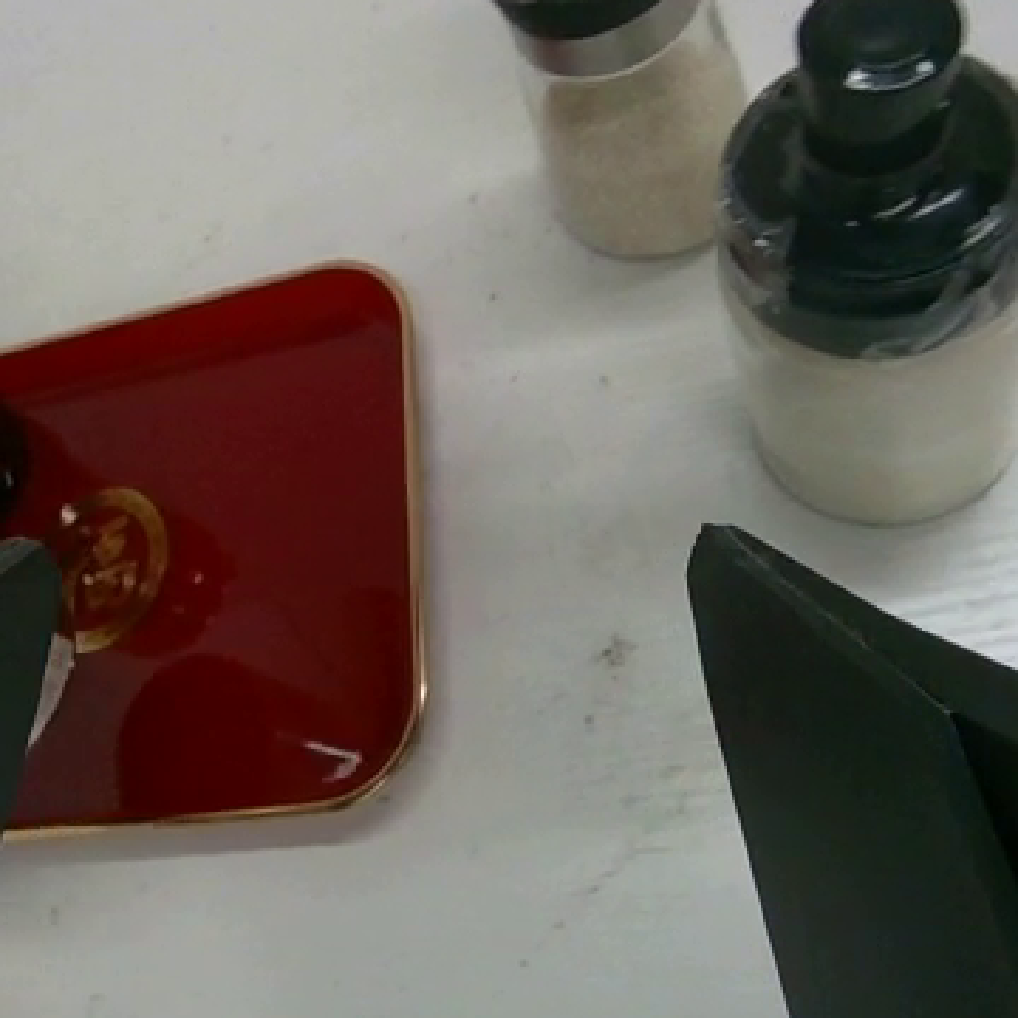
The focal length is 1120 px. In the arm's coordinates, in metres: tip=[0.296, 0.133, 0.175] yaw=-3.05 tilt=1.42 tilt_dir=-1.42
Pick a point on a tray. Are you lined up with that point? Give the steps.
Tray: pixel (221, 496)
Spot straight below the gripper: (634, 789)
Gap right in the picture ≈ -0.118 m
Gap up in the picture ≈ 0.098 m
Picture right, in the arm's axes = (cos(yaw), sin(yaw)) = (cos(-3.05), sin(-3.05)) = (-0.996, -0.091)
Picture up, in the arm's axes = (-sin(yaw), cos(yaw)) = (0.091, -0.996)
Move = gap right × picture right + gap up × picture up = -0.118 × (-0.996, -0.091) + 0.098 × (0.091, -0.996) = (0.126, -0.087) m
Target = tip + move = (0.296, 0.133) + (0.126, -0.087) = (0.422, 0.046) m
Length of the move = √(0.126² + (-0.087)²) = 0.153 m
Lined up (within 0.02 m)? 0.153 ≥ 0.02, so no
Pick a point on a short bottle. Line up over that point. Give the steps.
Short bottle: pixel (889, 176)
Spot straight below the gripper: (634, 789)
Gap right in the picture ≈ 0.080 m
Gap up in the picture ≈ 0.068 m
Picture right, in the arm's axes = (cos(yaw), sin(yaw)) = (cos(-3.05), sin(-3.05)) = (-0.996, -0.091)
Picture up, in the arm's axes = (-sin(yaw), cos(yaw)) = (0.091, -0.996)
Move = gap right × picture right + gap up × picture up = 0.080 × (-0.996, -0.091) + 0.068 × (0.091, -0.996) = (-0.073, -0.075) m
Target = tip + move = (0.296, 0.133) + (-0.073, -0.075) = (0.223, 0.058) m
Length of the move = √((-0.073)² + (-0.075)²) = 0.105 m
Lined up before moving (within 0.02 m)? 0.105 ≥ 0.02, so no
